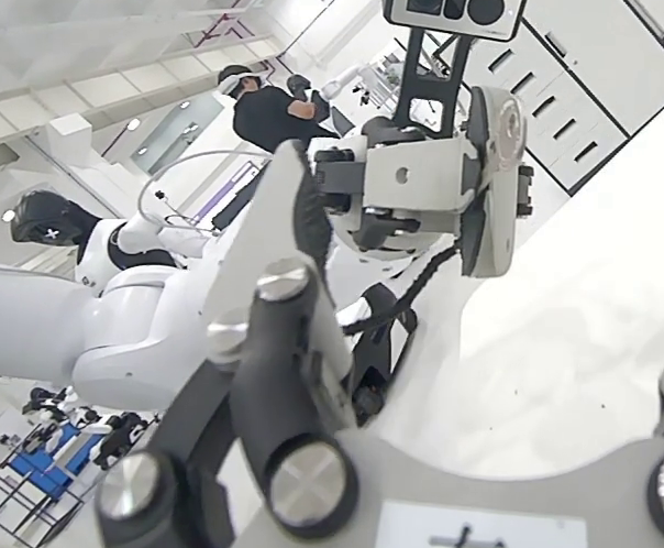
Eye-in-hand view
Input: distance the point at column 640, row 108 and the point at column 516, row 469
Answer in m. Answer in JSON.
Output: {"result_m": 2.12}
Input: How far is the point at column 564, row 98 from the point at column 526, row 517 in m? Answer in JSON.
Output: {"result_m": 2.31}
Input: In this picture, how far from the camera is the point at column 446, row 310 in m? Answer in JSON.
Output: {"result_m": 2.60}
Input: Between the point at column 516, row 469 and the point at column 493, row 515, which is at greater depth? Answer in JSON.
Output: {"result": "point at column 516, row 469"}
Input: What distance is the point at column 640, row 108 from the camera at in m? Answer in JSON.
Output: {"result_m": 1.94}
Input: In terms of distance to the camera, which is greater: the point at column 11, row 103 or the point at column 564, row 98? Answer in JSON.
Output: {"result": "point at column 11, row 103"}
